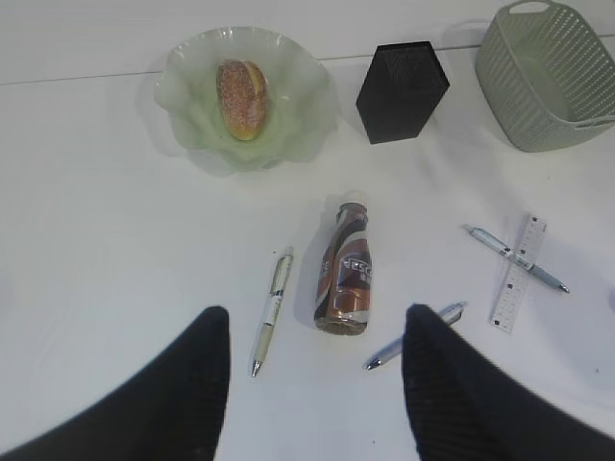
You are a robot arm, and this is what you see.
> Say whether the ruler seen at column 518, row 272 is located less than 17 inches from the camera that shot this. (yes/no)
no
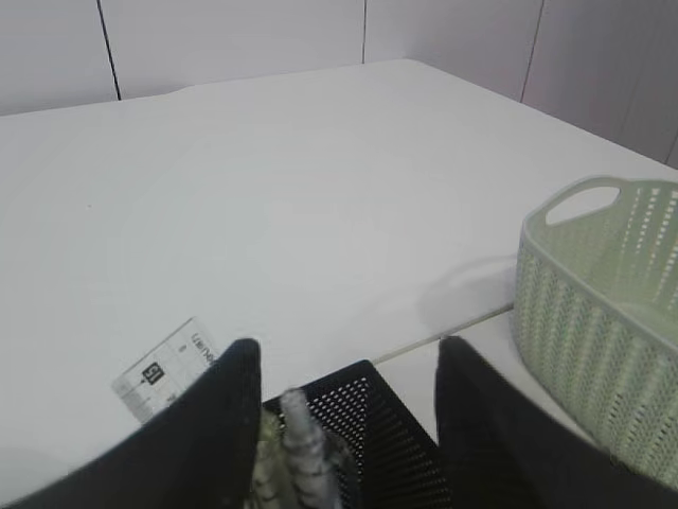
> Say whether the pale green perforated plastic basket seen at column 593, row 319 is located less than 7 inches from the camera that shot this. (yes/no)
no
